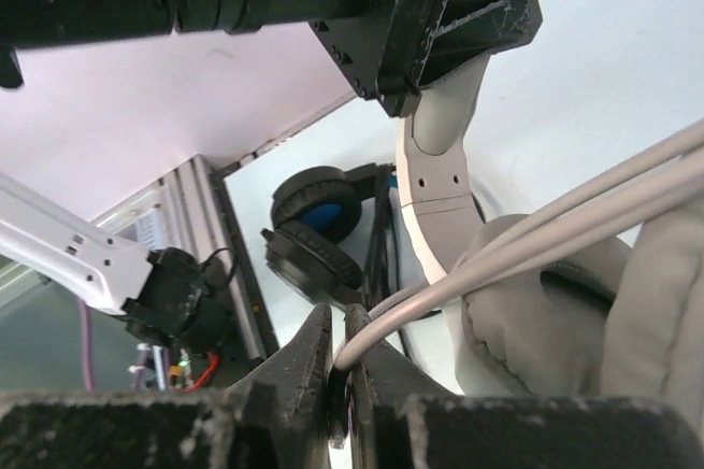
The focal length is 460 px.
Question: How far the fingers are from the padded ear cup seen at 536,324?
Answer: 0.061 m

